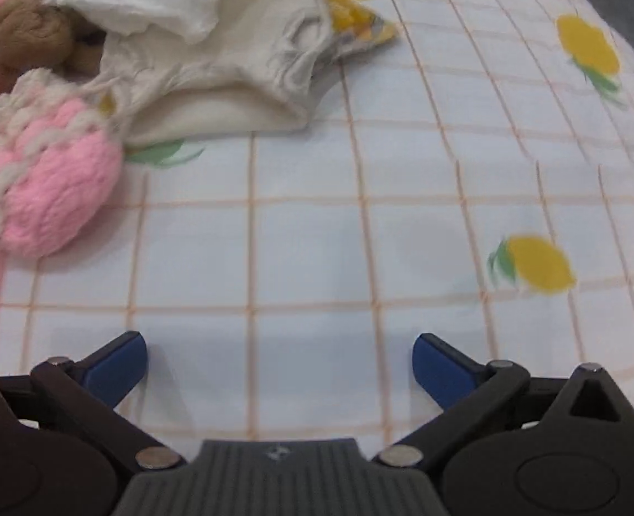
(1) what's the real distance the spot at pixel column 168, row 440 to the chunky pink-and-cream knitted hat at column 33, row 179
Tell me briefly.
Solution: Around 11.4 centimeters, point to point.
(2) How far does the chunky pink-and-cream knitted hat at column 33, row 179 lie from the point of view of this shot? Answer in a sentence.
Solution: I'd estimate 13.4 centimeters.
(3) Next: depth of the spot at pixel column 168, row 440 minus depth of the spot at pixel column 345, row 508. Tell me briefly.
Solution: Around 8.5 centimeters, I think.
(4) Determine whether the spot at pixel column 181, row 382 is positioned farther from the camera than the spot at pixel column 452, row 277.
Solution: no
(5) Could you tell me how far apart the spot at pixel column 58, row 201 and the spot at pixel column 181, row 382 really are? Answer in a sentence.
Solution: I'd say 8.4 centimeters.
